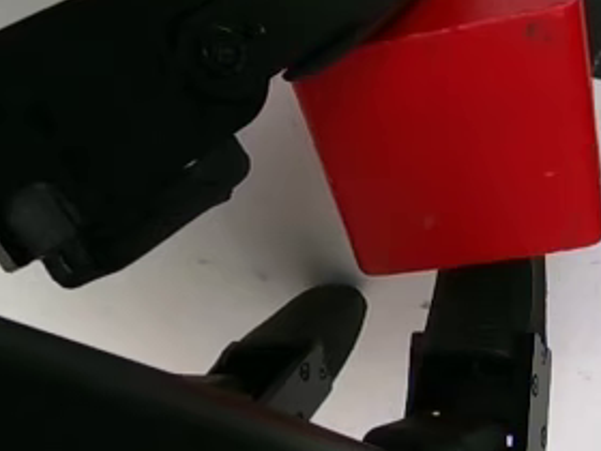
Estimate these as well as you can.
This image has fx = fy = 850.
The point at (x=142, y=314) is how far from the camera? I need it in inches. I'd say 9.7 inches.
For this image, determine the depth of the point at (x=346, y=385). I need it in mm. Its depth is about 267 millimeters.
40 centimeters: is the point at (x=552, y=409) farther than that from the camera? no
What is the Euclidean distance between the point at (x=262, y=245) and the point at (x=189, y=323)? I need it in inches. Around 1.5 inches, point to point.
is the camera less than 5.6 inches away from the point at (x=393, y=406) no
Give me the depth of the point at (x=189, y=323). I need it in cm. 24.8 centimeters or so.
